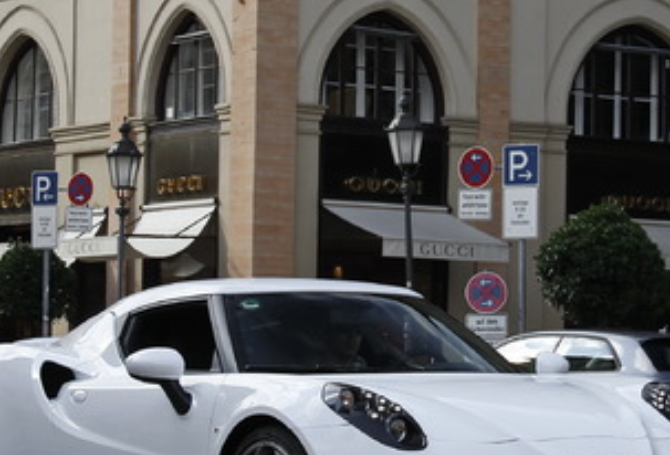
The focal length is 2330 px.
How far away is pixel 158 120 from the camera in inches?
1464

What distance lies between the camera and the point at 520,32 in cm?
3675

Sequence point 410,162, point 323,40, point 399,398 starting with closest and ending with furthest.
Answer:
1. point 399,398
2. point 410,162
3. point 323,40

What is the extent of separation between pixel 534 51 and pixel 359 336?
2670cm

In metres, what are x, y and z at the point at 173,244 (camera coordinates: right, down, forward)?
(-2.43, 0.25, 35.38)

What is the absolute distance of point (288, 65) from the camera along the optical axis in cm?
3466

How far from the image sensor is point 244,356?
34.0 ft

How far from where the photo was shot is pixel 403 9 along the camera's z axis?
1407 inches

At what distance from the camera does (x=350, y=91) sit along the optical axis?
35.6 meters

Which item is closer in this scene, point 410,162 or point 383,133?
point 410,162

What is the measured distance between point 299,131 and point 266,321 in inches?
955

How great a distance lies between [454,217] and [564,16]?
156 inches

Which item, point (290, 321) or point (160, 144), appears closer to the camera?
point (290, 321)

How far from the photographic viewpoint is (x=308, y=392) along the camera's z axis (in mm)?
9741

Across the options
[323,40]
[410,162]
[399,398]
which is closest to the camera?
[399,398]

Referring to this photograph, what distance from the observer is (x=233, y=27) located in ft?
115

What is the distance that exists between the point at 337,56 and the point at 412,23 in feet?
4.26

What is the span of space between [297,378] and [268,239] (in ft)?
80.3

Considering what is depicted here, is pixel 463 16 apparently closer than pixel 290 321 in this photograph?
No

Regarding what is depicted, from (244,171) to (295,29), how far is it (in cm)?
225

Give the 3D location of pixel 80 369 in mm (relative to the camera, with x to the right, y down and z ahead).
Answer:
(-1215, 683, 11235)

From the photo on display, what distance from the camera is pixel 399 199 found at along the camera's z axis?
117ft

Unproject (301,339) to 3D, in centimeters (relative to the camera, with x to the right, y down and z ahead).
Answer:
(-15, 50, 1046)
